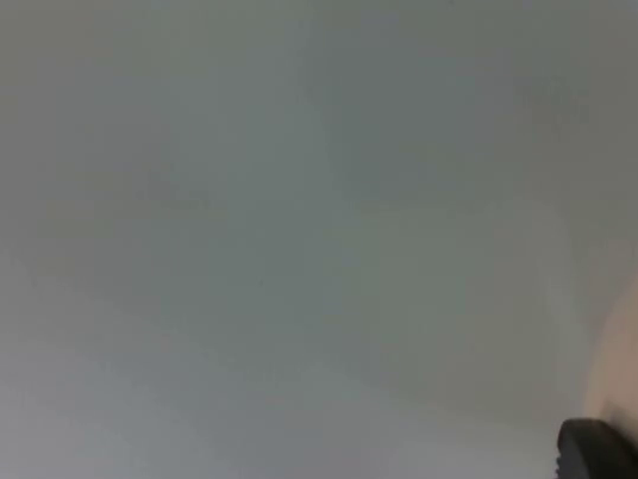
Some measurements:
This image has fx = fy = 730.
### So how far away from us is point (22,196) in this picture? [cm] No need to be exact. Just the number.
20

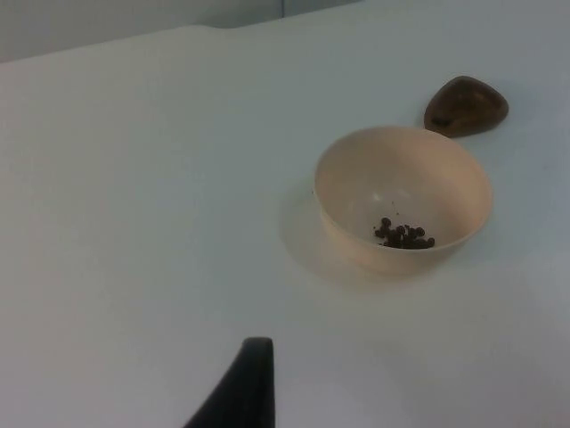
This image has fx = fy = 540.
### So how far away from us is point (423,339) in this picture? [cm] No need to be exact. Just the number.
44

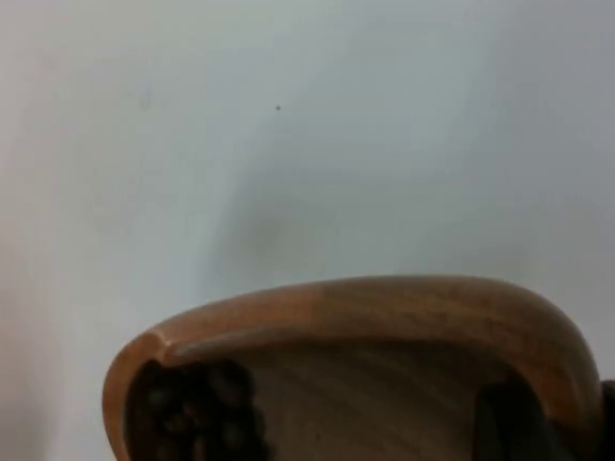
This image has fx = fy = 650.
### So how far away from us is the cup at (394,334) in this picture? [cm] No need to be exact. Just the number.
11

